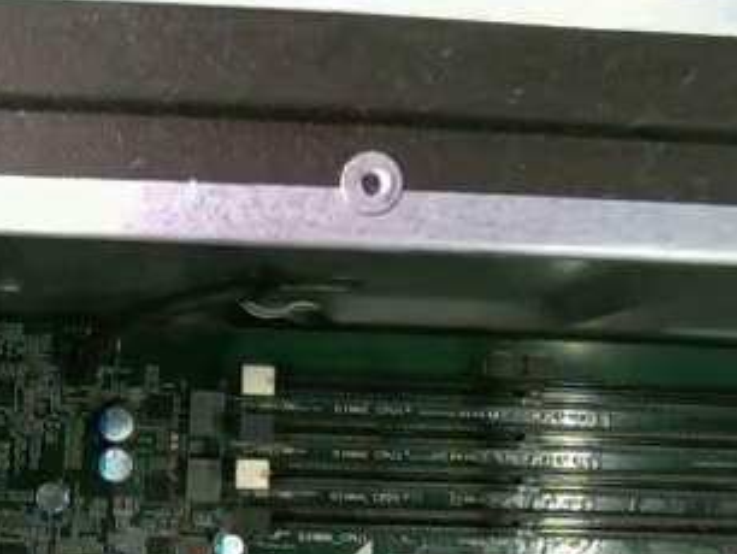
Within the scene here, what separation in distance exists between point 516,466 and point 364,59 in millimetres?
164

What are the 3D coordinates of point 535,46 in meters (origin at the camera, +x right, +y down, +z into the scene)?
(0.013, -0.018, 0.081)

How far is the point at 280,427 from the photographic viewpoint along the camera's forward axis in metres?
0.217

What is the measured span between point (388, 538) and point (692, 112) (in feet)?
0.519

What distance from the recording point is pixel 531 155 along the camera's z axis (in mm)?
81

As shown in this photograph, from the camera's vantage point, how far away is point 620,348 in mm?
236

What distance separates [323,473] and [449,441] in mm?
31

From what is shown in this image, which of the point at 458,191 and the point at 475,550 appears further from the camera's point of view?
the point at 475,550

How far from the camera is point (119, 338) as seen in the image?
0.218 m

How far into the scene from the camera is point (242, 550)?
0.207 metres

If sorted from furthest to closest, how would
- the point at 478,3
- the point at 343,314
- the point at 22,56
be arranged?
1. the point at 478,3
2. the point at 343,314
3. the point at 22,56

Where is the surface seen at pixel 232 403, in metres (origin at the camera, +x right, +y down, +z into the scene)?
(-0.031, 0.029, 0.217)

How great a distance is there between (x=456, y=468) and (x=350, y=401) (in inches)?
1.17

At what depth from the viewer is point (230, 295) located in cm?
17.8

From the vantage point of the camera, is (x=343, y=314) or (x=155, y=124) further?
(x=343, y=314)

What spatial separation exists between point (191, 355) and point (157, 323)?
0.011 meters

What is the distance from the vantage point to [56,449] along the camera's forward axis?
21.1cm

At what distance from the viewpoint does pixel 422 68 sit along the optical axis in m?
0.079

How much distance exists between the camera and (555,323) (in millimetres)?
224

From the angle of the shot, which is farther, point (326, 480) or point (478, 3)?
point (478, 3)

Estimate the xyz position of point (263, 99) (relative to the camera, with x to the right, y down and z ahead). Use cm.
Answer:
(-0.8, -1.4, 7.7)

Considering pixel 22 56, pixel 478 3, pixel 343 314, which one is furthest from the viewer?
pixel 478 3

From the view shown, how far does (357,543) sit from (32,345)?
89 millimetres
